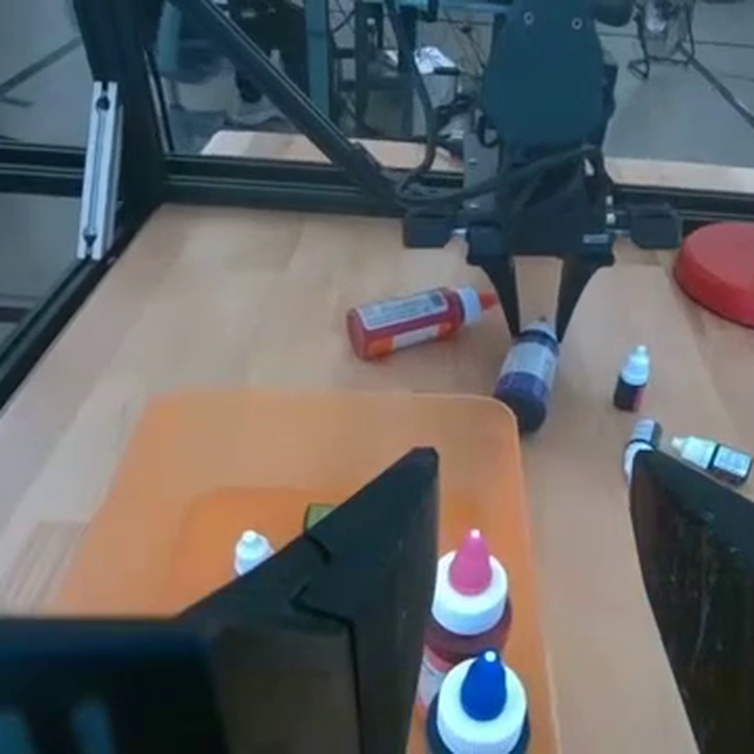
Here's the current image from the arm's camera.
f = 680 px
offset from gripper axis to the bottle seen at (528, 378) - 0.019 m right, then 0.097 m down.
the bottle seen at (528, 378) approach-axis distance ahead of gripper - 0.309 m.
